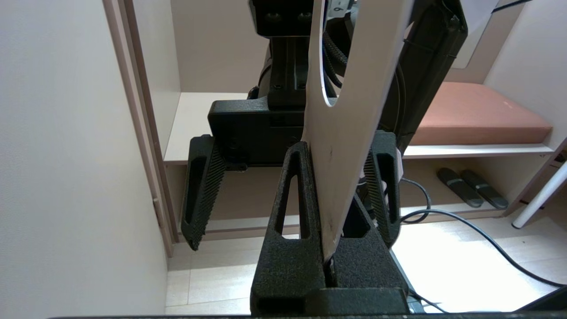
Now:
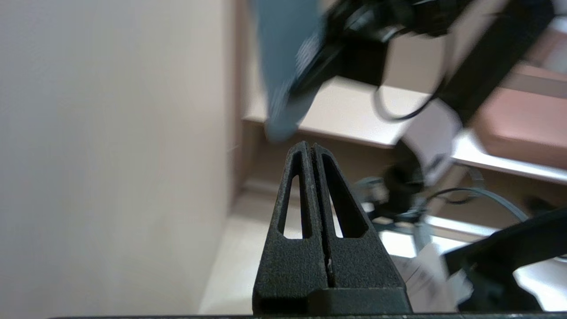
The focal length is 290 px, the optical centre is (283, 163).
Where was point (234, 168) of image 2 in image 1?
[163, 218]
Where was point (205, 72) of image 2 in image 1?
[103, 132]
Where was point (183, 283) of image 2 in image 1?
out of view
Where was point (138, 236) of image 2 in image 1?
out of view
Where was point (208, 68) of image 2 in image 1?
[106, 124]
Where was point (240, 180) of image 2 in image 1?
[172, 227]
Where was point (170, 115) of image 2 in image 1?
[65, 211]
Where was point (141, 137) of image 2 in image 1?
[23, 269]
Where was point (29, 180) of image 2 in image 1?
out of view
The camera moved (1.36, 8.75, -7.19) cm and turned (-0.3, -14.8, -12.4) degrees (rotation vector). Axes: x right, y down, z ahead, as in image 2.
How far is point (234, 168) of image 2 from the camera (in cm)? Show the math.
Same point in image 1: (163, 218)
Lens distortion: small
Corrected for the turn = (163, 218) rotated by (0.3, 14.8, 12.4) degrees = (235, 195)
Shift in y = 195 - 168 = 27 px
Pixels from centre = 195 - 163 = 32 px
Depth = (focal length * move down - pixels from centre * move ahead) / shift = (290 * 8.75 - 32 * (-7.19)) / 27 = (2537.5 - (-230.08)) / 27 = 2767.58 / 27 = 102.5 cm
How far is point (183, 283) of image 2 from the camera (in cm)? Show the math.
Same point in image 1: out of view, so can't triangulate
Depth: about 63.6 cm
